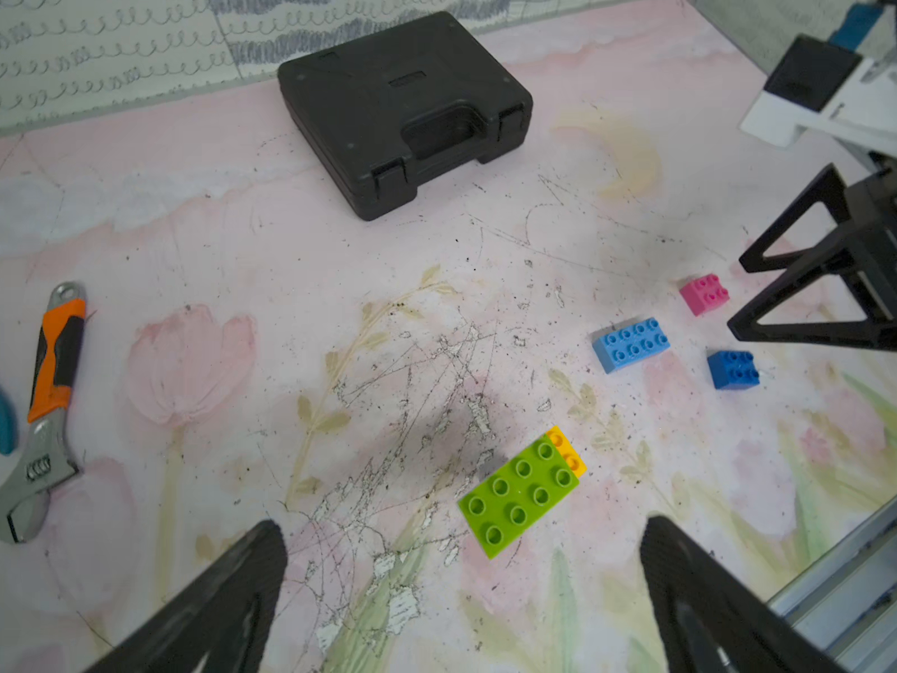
**Question:** How far sideways must you move the gripper to be aligned with the light blue brick at [637, 342]? A rough figure will do.
**Answer:** 17 cm to the right.

**Question:** Which side would I find the lime green brick at [525, 489] on relative to my fingers, left or right?
**Answer:** Right.

**Question:** Can you tell how far the lime green brick at [525, 489] is from the camera? A rough figure will do.
**Answer:** Roughly 21 cm.

**Question:** How far is the light blue brick at [637, 342] beyond where the jaws currently end, along the gripper axis? A rough figure will do.
**Answer:** Roughly 25 cm.

